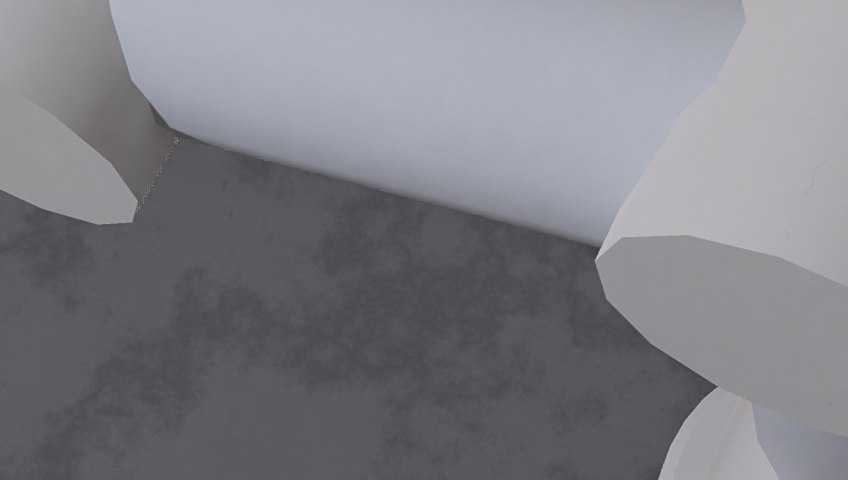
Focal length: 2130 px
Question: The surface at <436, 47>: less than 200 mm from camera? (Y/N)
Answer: N

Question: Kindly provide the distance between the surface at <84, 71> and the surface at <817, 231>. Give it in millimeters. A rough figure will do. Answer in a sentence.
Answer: The real-world distance between the surface at <84, 71> and the surface at <817, 231> is approximately 172 mm.

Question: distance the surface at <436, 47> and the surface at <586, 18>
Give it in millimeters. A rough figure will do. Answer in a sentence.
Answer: distance from the surface at <436, 47> to the surface at <586, 18> is roughly 32 mm

